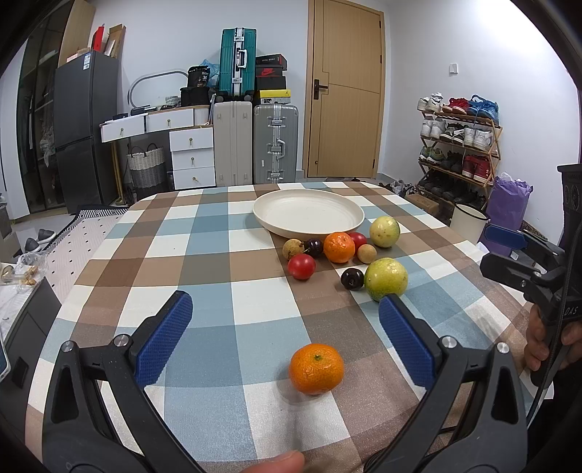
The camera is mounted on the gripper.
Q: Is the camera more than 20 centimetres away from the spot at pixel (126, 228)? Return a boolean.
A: true
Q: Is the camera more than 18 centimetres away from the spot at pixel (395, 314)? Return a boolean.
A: false
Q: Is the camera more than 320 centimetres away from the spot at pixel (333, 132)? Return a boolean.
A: false
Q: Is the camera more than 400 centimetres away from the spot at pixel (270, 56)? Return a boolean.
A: false
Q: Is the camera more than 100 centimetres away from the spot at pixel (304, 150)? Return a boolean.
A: true
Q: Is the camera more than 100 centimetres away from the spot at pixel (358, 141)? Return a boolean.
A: true
